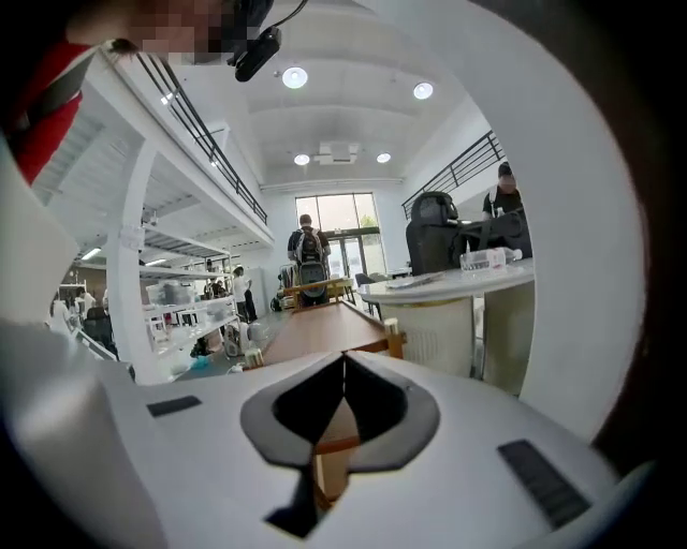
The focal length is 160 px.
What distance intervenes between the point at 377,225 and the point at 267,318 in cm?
498.0

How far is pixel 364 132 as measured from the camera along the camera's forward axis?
4.010 m

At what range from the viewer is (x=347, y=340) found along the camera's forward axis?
31.8 centimetres

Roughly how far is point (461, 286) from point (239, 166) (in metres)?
5.362

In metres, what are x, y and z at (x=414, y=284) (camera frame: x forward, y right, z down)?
(0.377, 0.170, 0.027)

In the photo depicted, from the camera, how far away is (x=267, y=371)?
0.066 metres

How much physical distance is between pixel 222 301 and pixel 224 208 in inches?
65.36

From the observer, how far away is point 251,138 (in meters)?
3.434

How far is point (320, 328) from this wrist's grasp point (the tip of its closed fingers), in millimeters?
359

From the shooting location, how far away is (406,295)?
0.325 meters

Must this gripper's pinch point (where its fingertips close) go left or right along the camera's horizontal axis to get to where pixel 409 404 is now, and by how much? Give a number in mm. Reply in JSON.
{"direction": "right", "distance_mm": 30}

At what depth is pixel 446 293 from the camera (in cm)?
28.5

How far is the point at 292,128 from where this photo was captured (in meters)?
3.514

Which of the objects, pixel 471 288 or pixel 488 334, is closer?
pixel 471 288

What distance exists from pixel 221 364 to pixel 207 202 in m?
2.436

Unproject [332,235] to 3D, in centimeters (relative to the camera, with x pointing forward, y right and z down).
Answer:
(584.6, -46.2, -140.6)

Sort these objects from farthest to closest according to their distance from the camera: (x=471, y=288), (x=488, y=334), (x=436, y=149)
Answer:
1. (x=436, y=149)
2. (x=488, y=334)
3. (x=471, y=288)

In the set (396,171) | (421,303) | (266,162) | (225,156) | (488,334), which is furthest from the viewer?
(396,171)

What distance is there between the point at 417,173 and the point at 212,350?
7338 mm

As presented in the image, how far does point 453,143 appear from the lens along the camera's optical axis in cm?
319.5

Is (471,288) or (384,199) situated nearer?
(471,288)

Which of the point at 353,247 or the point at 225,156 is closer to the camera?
the point at 225,156

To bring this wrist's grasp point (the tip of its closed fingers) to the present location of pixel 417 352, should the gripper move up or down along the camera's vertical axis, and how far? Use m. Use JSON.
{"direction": "down", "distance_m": 0.143}

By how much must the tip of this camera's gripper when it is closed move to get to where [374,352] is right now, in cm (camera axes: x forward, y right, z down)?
(14.7, 5.6, 7.9)

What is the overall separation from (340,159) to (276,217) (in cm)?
298.8

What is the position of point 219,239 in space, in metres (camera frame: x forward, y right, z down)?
(3.987, -3.637, -0.989)

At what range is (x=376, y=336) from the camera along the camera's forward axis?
305 millimetres
